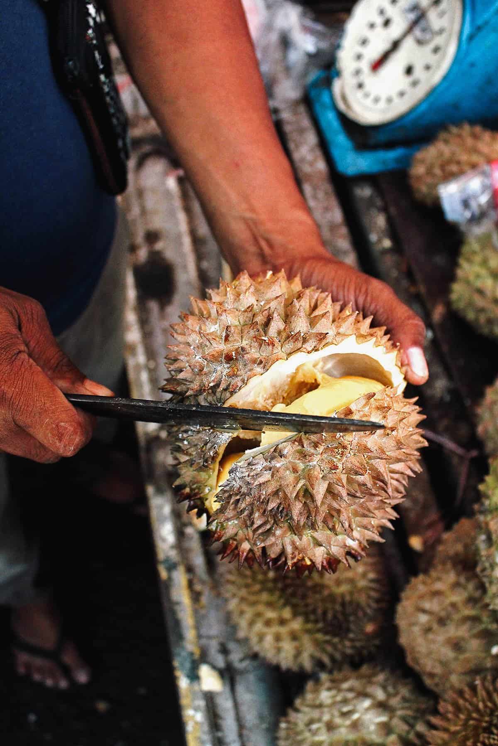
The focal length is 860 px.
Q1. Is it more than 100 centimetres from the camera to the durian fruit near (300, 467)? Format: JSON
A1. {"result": false}

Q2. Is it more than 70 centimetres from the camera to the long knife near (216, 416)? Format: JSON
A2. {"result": false}

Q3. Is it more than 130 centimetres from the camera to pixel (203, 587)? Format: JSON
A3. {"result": false}

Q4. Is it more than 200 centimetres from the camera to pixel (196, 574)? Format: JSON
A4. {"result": false}

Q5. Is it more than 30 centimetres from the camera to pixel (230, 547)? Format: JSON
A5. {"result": true}

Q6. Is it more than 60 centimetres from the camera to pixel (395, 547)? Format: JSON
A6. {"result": true}

